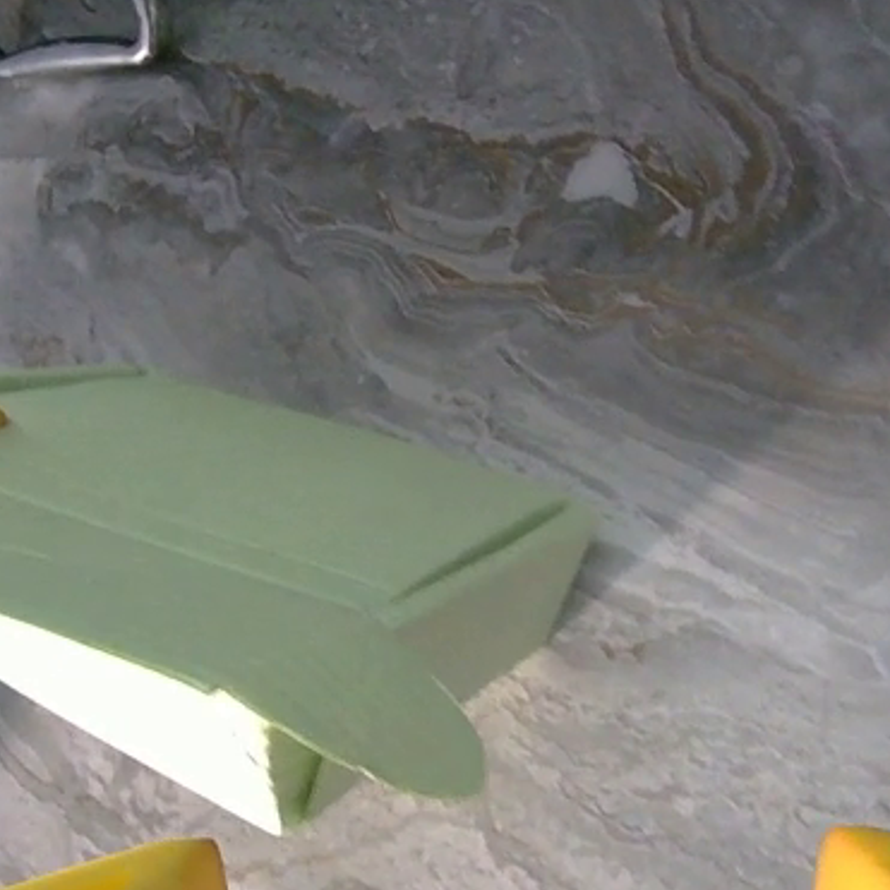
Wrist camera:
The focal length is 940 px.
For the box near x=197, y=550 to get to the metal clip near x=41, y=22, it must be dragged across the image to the left.
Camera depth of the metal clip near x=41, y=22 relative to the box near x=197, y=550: farther.
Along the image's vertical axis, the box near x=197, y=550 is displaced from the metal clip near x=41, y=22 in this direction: down.
